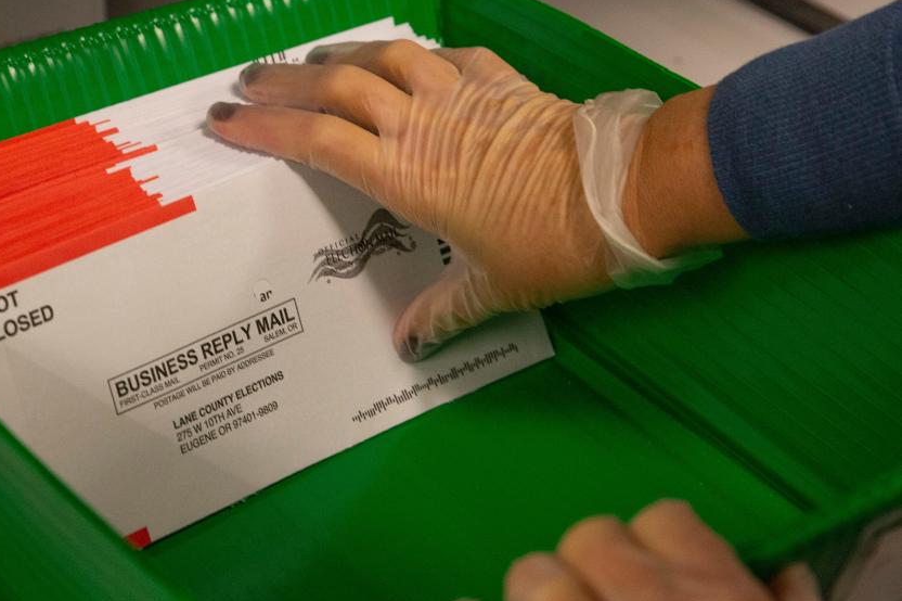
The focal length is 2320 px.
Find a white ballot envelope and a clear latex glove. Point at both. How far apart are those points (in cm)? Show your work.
White ballot envelope: at (223, 349), depth ≈ 83.8 cm
Clear latex glove: at (443, 170), depth ≈ 83.3 cm
Difference in the image plane ≈ 10.2 cm
Depth difference = 83.8 − 83.3 = 0.5 cm
Straight-line distance = √(difference in the image plane² + depth difference²) = √(10.2² + 0.5²) = 10.2 cm
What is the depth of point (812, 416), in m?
0.84
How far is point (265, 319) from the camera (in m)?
0.85
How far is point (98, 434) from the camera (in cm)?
81.2
